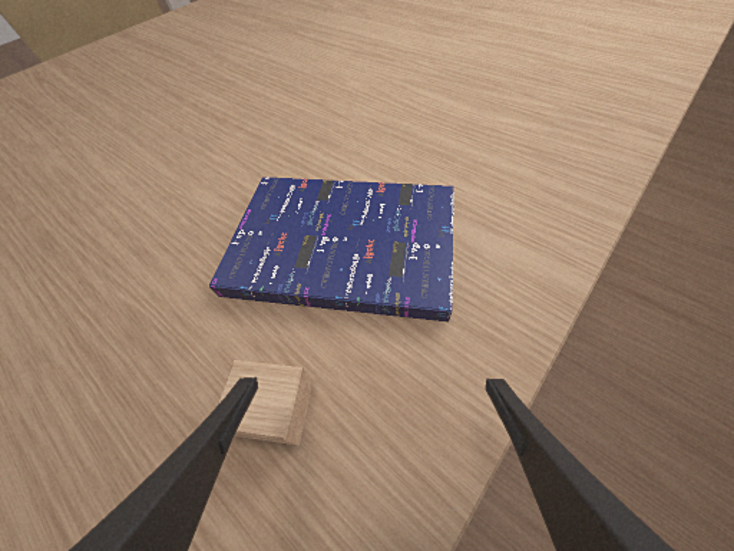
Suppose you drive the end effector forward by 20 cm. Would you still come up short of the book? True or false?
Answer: False.
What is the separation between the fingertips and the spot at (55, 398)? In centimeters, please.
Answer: Roughly 23.5 cm.
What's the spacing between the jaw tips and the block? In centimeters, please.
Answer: Roughly 7.1 cm.
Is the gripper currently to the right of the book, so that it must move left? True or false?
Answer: True.
